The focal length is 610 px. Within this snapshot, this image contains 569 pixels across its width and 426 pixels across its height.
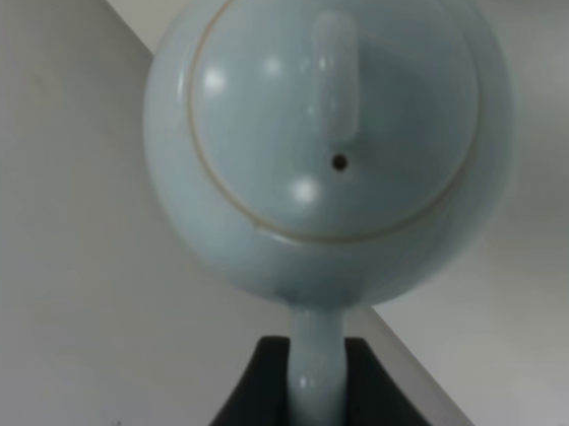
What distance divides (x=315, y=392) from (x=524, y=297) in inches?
6.31

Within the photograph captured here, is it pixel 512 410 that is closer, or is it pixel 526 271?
pixel 526 271

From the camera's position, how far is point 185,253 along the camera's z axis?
0.32 metres

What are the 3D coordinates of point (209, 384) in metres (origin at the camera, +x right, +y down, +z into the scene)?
(-0.037, 0.086, 0.309)

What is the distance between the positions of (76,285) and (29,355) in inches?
1.46

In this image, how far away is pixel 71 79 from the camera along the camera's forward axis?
1.071 ft

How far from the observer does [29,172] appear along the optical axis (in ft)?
1.01

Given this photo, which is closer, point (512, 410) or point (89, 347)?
point (512, 410)

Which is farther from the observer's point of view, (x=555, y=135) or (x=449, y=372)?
(x=449, y=372)

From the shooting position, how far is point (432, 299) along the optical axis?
0.27 m

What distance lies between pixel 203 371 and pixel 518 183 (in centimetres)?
18.1

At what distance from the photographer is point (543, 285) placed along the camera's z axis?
0.733ft

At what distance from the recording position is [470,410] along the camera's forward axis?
293 mm

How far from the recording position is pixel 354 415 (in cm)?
9.5

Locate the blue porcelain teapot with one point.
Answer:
(326, 136)

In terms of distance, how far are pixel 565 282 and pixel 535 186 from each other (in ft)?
0.13

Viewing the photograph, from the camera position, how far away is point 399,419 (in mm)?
89

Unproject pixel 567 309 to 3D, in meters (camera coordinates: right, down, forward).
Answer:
(0.102, 0.035, 0.223)
